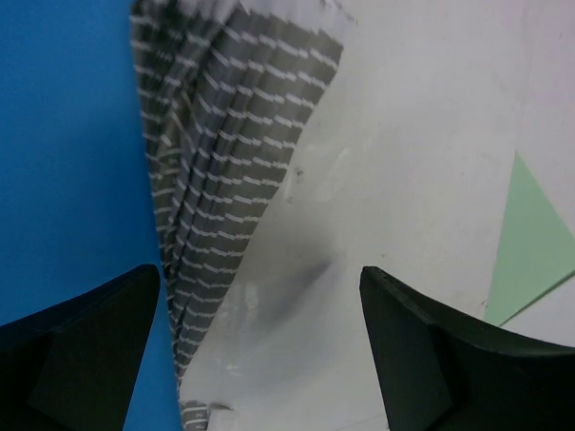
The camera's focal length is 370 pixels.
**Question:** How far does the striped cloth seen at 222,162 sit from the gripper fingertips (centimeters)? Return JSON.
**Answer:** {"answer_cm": 4.8}

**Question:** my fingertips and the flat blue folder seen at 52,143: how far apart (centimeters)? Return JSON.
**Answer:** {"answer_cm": 9.6}

